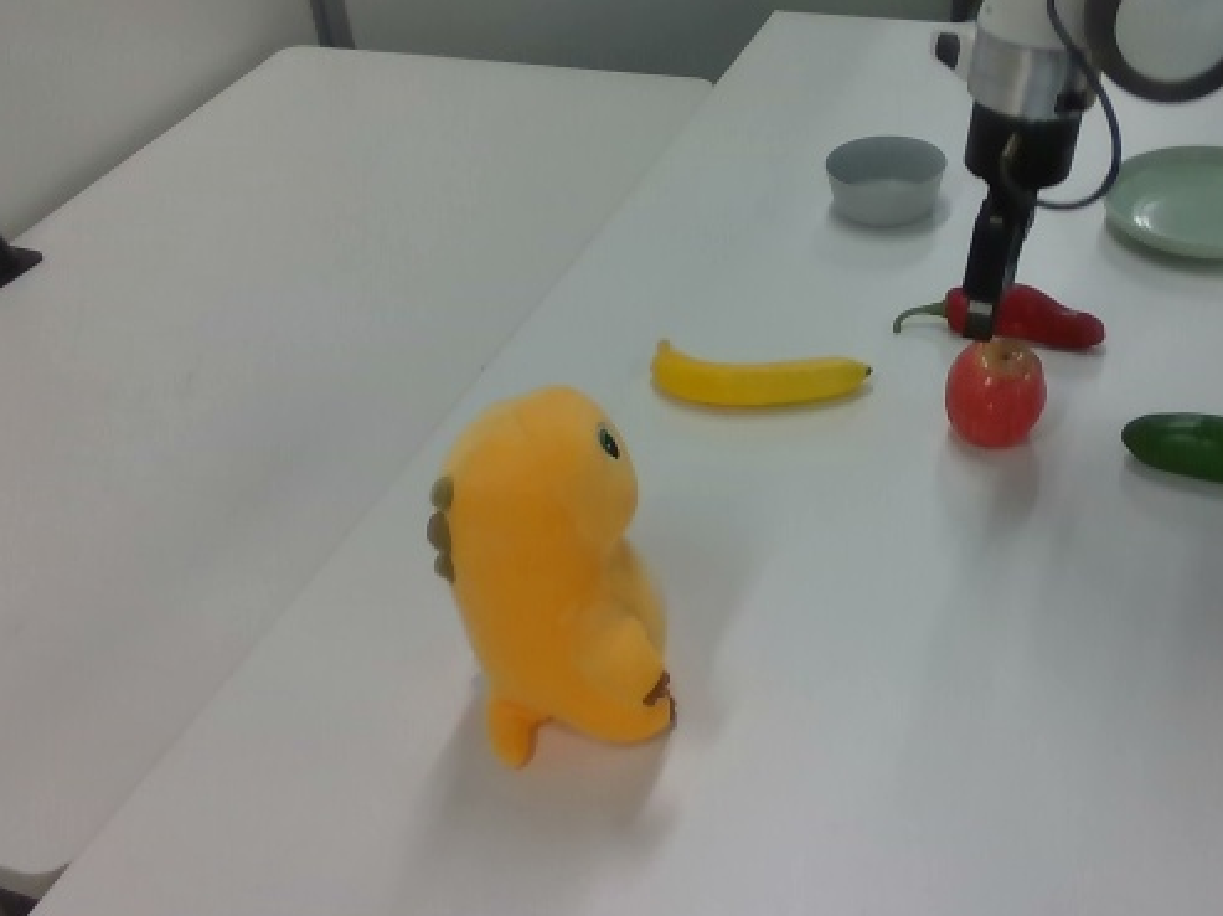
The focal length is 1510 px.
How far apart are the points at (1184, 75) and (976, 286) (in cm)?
22.6
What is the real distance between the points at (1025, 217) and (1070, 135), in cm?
6.7
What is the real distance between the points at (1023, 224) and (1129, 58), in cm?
20.4
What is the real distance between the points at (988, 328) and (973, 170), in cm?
11.6
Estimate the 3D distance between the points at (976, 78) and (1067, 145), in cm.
7.9
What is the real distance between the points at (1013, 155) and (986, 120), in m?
0.030
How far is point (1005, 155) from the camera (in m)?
1.033
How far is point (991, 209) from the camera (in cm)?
105.3
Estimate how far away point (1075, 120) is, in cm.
103.8
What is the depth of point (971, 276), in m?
1.049
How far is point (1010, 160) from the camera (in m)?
1.032
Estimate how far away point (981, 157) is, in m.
1.046
